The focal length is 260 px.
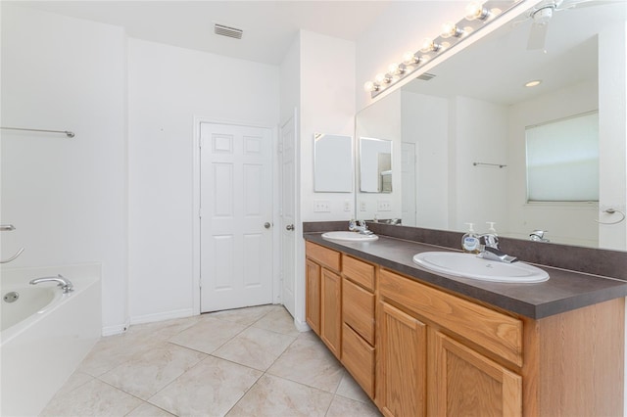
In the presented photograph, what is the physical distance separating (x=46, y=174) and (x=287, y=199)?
195cm

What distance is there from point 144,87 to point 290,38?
4.74 feet

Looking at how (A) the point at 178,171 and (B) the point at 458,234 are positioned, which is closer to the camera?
(B) the point at 458,234

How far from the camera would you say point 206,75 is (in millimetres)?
2645

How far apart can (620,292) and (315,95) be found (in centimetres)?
217

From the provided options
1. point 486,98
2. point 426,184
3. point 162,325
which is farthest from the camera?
point 162,325

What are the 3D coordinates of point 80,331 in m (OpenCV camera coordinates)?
(-1.69, 0.89, 1.89)

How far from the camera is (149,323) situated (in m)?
2.44

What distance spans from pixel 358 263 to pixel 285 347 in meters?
1.05

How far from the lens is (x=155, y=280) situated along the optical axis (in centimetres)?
249

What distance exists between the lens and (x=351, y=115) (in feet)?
8.03

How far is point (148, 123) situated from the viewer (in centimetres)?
246

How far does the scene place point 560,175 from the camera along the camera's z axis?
1.08 m

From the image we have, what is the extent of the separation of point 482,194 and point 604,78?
61 cm

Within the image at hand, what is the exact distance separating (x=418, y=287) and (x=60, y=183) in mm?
2753

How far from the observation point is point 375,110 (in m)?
2.18

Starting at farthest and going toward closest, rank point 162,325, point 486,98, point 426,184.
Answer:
point 162,325
point 426,184
point 486,98

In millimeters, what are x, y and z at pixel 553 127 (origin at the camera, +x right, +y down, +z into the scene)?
(1001, -338, 1090)

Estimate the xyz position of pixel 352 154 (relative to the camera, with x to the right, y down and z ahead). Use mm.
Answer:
(361, -507, 2432)

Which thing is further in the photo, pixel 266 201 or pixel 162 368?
pixel 266 201

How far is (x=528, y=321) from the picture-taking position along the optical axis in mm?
681

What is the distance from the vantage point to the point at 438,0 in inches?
62.1

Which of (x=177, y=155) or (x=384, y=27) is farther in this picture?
(x=177, y=155)
